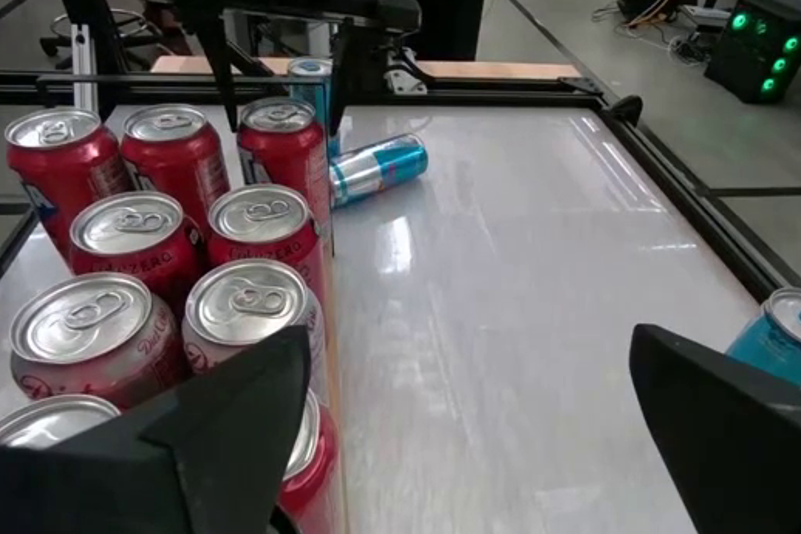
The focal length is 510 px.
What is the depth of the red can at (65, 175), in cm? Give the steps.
Real size ≈ 6.8 cm
Opposite edges: (28, 197), (117, 146)
Size in the image = √((117 - 28)² + (197 - 146)²) = 103 px
Depth = focal length · real size / size in the image = 510 · 6.8 / 103 = 33.7 cm
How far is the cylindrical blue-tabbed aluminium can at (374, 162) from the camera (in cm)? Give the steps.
Real size ≈ 4.7 cm
Opposite edges: (368, 146), (383, 187)
Size in the image = √((383 - 368)² + (187 - 146)²) = 44 px
Depth = focal length · real size / size in the image = 510 · 4.7 / 44 = 54.5 cm
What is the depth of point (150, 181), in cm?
34.0
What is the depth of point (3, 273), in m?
0.452
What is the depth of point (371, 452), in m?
0.357
